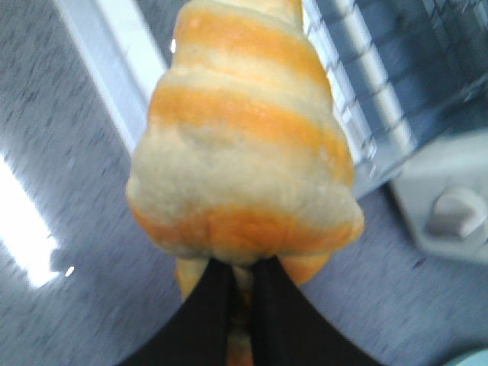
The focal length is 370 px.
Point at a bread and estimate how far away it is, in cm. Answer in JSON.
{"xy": [241, 178], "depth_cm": 10.1}
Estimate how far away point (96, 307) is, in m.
0.23
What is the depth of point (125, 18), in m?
0.22
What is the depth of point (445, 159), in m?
0.25
